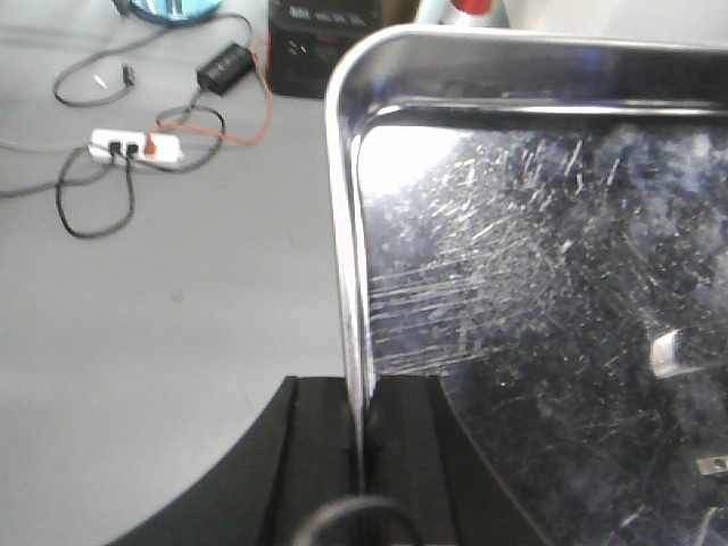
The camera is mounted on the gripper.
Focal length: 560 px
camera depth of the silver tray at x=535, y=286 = 19 cm
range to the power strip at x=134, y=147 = 162 cm
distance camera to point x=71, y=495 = 107 cm
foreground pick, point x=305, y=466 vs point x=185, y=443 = Point x=305, y=466
